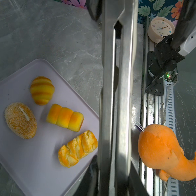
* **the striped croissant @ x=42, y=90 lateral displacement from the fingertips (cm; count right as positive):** -21
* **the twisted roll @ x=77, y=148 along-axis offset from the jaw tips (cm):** 15
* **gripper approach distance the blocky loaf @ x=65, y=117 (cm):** 18
